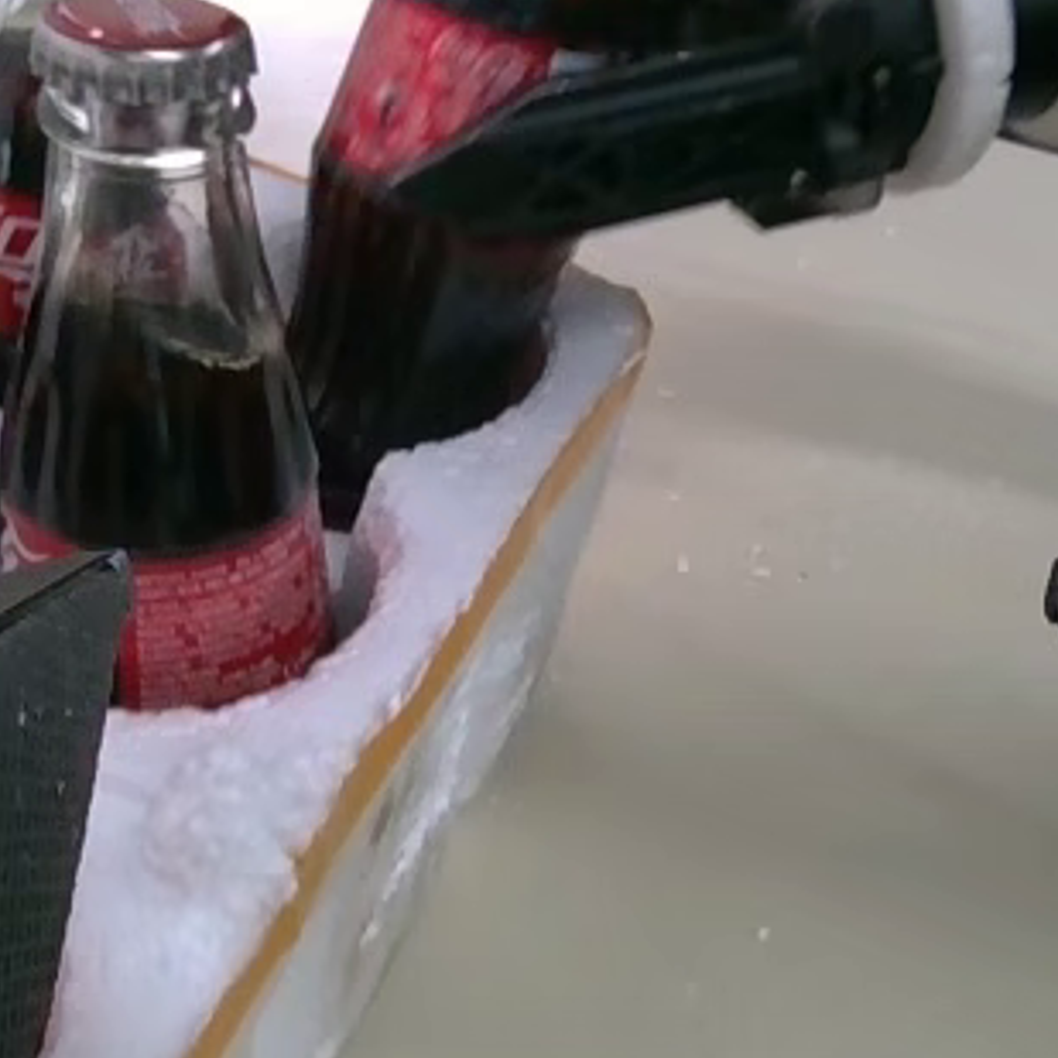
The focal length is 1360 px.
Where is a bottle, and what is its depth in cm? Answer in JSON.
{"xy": [152, 419], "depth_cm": 18.8}
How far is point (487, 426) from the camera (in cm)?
25.0
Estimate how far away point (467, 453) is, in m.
0.242
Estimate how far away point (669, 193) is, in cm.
23.4
